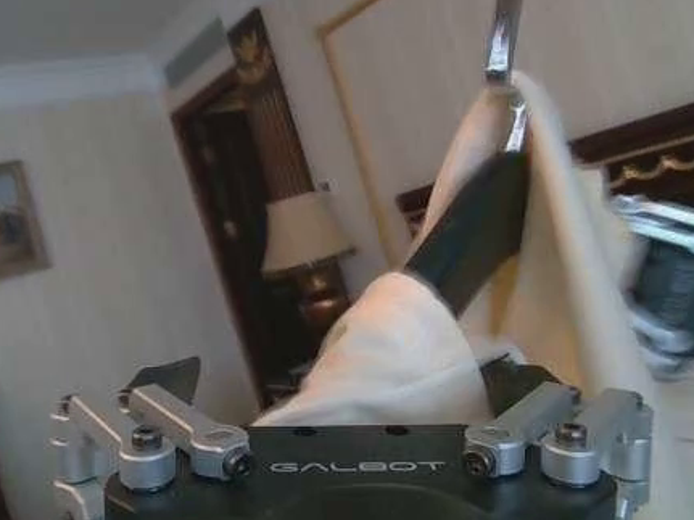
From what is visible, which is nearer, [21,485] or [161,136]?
[21,485]

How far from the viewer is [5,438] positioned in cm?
299.6

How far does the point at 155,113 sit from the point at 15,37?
96.0 cm

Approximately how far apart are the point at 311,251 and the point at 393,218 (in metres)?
0.368

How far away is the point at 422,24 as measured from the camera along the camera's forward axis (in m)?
2.280

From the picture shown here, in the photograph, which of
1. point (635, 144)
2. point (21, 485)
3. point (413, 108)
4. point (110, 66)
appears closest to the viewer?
point (635, 144)

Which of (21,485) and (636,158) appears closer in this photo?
(636,158)

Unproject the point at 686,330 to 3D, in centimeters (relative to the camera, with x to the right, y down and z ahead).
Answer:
(16.6, 3.4, 32.6)

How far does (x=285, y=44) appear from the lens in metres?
2.836

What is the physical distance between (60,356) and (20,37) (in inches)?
62.72

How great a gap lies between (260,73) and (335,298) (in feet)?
3.732

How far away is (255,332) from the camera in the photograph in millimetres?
3757

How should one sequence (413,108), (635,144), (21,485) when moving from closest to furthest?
(635,144) < (413,108) < (21,485)

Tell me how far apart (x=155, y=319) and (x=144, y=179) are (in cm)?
81.0

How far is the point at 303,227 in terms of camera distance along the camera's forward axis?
263.2 cm

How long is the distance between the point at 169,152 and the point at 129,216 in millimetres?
478

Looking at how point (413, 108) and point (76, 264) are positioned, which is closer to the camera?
point (413, 108)

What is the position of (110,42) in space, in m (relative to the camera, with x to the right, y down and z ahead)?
(-1.284, -1.180, 3.313)

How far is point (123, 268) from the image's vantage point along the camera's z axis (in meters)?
3.460

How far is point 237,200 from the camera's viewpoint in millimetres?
3767

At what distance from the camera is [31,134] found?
10.582 feet

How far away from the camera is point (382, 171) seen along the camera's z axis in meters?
2.623

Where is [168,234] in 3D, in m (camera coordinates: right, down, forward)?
(-1.046, -0.151, 3.658)
